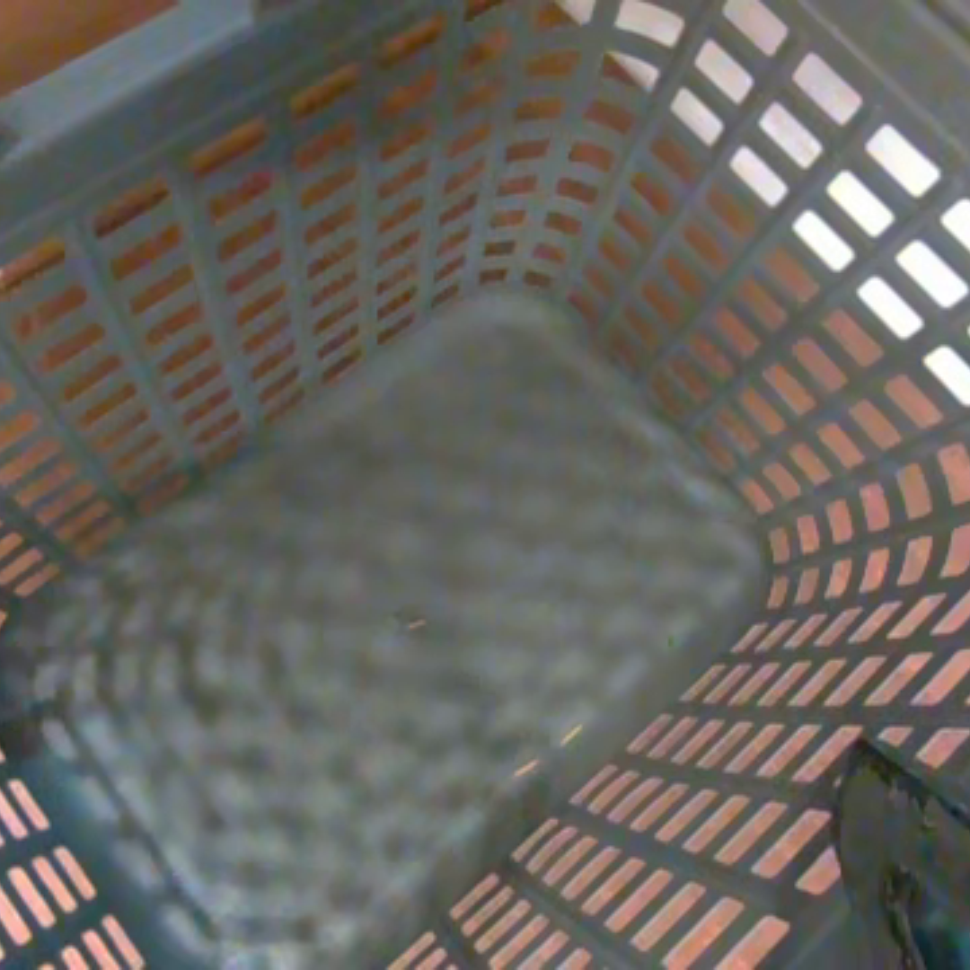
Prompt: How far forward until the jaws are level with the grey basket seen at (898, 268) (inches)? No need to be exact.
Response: about 9 inches

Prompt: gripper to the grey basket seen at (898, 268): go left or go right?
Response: right

